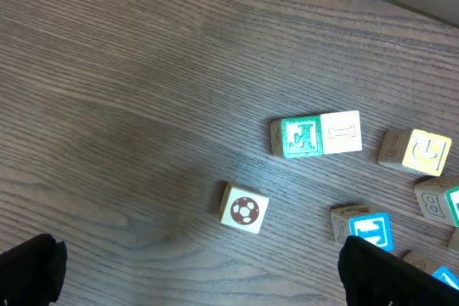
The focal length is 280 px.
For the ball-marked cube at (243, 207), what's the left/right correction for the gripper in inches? right: 1.6
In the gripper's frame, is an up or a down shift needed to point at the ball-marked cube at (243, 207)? down
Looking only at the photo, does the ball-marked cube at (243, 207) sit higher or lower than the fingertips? higher
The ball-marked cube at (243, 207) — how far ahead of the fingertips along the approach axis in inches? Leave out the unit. 3.9
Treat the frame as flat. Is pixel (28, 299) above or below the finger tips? below
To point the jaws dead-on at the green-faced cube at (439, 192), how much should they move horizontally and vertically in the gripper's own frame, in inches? right: 7.6, then down: 1.9
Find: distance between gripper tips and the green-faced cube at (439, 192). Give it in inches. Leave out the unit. 9.0
